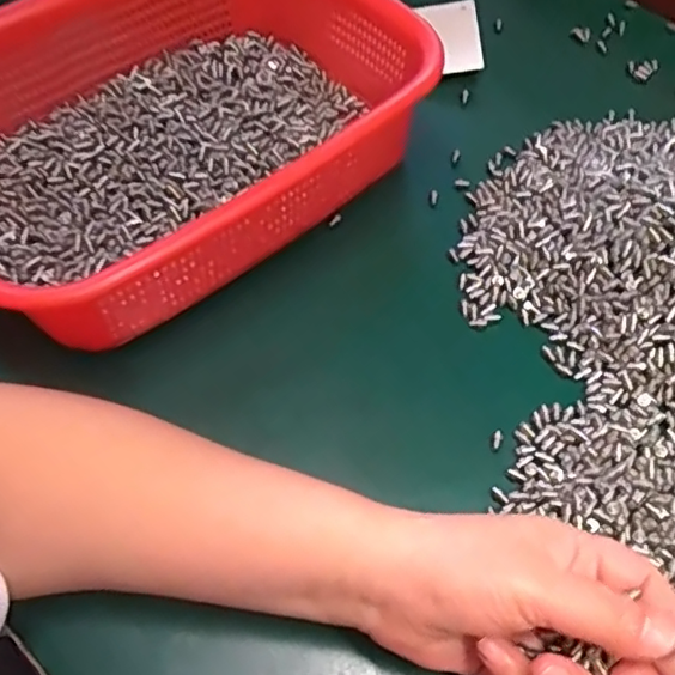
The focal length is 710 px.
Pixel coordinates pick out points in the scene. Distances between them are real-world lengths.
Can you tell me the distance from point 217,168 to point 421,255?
133mm

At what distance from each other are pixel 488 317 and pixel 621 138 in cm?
16.7

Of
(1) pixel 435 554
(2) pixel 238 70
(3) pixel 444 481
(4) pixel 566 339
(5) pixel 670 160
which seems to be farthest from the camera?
(2) pixel 238 70

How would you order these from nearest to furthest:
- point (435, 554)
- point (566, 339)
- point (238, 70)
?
point (435, 554) → point (566, 339) → point (238, 70)

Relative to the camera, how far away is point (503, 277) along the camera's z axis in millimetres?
406

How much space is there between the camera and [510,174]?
449 mm

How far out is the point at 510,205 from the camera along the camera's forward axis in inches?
16.98

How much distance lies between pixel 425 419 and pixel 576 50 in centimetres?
32.9

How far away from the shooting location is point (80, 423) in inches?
11.83

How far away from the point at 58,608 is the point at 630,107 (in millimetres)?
458

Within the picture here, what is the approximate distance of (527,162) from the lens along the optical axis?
453 millimetres

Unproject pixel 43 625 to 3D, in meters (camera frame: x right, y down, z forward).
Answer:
(-0.124, 0.123, 0.306)

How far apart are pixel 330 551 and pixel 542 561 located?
7.8cm

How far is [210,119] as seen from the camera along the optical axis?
0.461 meters

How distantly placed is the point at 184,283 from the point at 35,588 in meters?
0.165

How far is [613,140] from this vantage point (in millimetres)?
455

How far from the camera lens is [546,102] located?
49.2 centimetres

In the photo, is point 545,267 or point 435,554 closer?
point 435,554

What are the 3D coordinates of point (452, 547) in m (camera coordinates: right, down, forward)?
(0.043, 0.078, 0.254)

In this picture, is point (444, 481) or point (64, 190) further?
point (64, 190)

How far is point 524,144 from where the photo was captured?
0.465 metres

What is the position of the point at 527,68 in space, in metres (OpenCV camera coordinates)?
(0.139, -0.194, 0.517)

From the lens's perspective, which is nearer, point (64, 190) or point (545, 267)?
point (545, 267)
